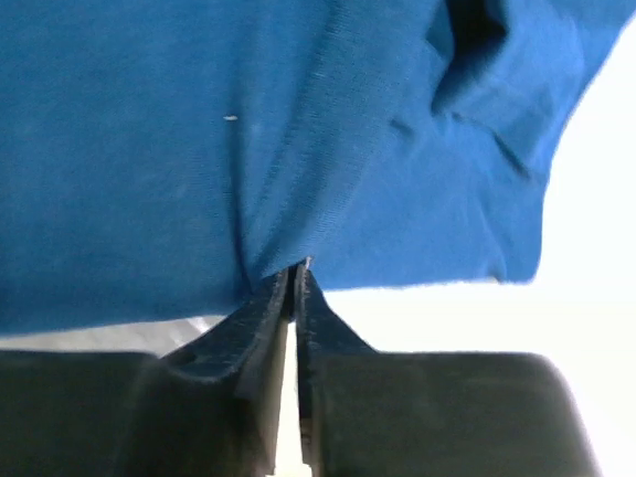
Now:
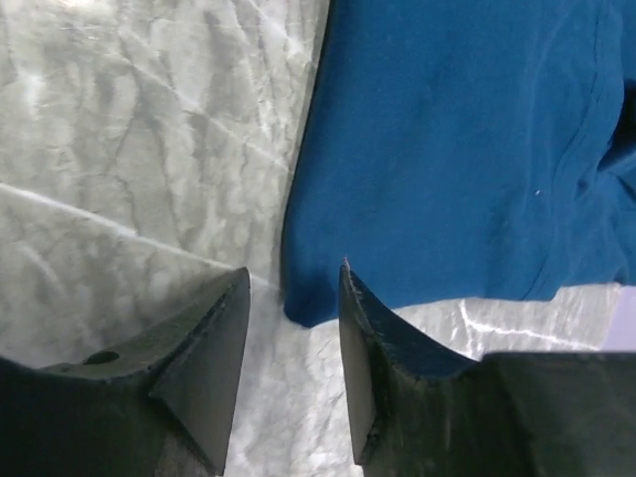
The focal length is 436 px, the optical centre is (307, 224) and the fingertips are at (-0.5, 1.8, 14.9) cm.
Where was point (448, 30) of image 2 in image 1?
out of view
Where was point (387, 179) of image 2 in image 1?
out of view
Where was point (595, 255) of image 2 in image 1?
[445, 243]
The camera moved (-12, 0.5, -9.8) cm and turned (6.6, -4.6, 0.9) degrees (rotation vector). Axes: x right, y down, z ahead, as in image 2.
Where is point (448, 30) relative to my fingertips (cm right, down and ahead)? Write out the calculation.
Match in image 1: out of view, so can't triangulate
Depth ≈ 15.9 cm
Right of the camera = (x − centre x) × depth / focal length = (448 − 307) × 15.9 / 436 = 5.1 cm
Down from the camera = (y − centre y) × depth / focal length = (30 − 224) × 15.9 / 436 = -7.1 cm
Offset = (right, down, depth) − fingertips = (5.1, -7.1, 15.9) − (-0.5, 1.8, 14.9) = (5.6, -8.9, 1.0) cm
If I closed now, would that point be between the fingertips? no
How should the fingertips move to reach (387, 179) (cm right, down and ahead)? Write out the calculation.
Match in image 1: out of view, so can't triangulate
Depth ≈ 16.6 cm
Right of the camera = (x − centre x) × depth / focal length = (387 − 307) × 16.6 / 436 = 3.0 cm
Down from the camera = (y − centre y) × depth / focal length = (179 − 224) × 16.6 / 436 = -1.7 cm
Offset = (right, down, depth) − fingertips = (3.0, -1.7, 16.6) − (-0.5, 1.8, 14.9) = (3.5, -3.5, 1.7) cm
If I closed now, would that point be between the fingertips? no
